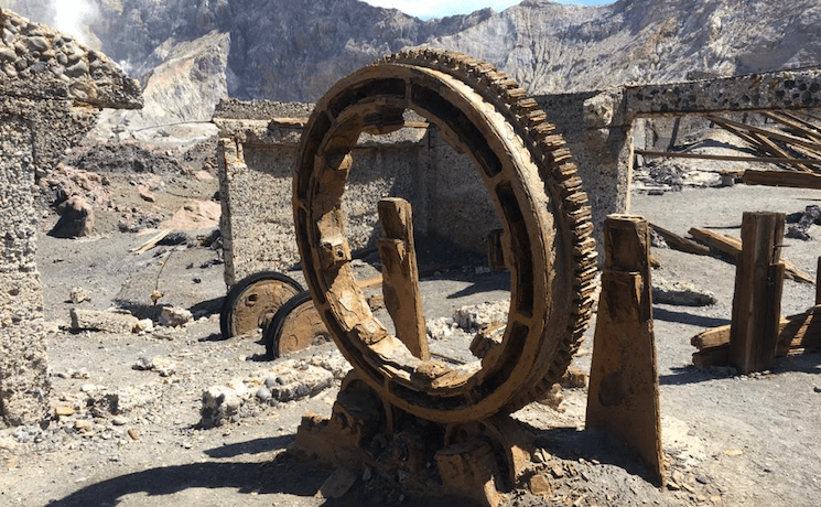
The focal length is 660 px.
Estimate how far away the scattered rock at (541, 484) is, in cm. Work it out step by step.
Edges: (527, 484), (551, 484)
True size ~ 13.2 cm
Size in the image = 551 - 527 = 24 px
Depth = focal length * true size / size in the image = 660 * 13.2 / 24 = 363.0 cm
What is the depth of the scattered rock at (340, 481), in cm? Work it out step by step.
Edges: (349, 470), (325, 498)
True size ~ 25.1 cm
Size in the image = sqrt((349 - 325)**2 + (498 - 470)**2) = 37 px
Depth = focal length * true size / size in the image = 660 * 25.1 / 37 = 447.7 cm
